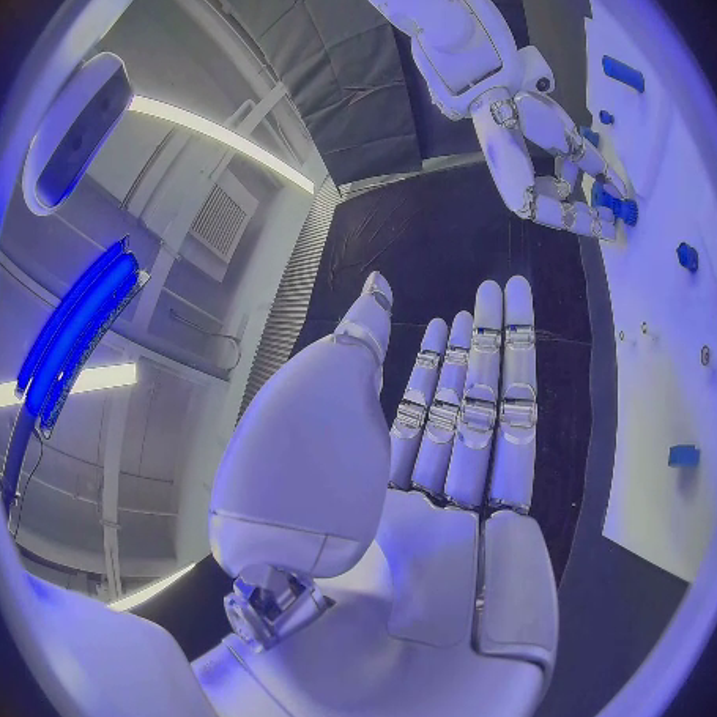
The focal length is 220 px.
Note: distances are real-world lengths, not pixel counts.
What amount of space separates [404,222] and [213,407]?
6.390 ft

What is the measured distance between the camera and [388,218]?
108.1cm

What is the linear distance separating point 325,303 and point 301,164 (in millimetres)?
2003

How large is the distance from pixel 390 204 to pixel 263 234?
5.265 ft

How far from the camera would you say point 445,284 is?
0.80 metres

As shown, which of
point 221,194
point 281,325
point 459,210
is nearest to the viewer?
point 459,210

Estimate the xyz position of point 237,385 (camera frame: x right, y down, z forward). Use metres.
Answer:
(-1.028, 0.176, 1.638)

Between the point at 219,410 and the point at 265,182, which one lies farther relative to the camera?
the point at 265,182

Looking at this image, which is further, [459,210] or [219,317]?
[219,317]

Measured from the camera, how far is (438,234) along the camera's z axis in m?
0.88

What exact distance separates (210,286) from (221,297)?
0.523 feet

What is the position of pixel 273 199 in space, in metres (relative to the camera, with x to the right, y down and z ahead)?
(-1.045, -1.558, 2.233)

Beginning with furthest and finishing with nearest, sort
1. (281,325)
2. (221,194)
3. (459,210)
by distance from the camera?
(221,194) > (281,325) > (459,210)

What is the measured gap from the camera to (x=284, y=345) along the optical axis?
53.80 inches

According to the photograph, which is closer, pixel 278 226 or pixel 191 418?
pixel 191 418

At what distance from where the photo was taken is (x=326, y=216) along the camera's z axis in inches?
58.20

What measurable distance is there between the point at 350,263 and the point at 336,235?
28.2 cm

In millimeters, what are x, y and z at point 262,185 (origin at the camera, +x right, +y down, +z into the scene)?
(-1168, -1678, 2126)

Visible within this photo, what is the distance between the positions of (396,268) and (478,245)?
378mm

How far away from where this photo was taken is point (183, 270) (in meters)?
1.68

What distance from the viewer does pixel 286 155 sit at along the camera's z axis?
2115 millimetres

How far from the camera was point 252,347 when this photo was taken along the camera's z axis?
1643mm

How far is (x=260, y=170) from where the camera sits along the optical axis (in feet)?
6.66
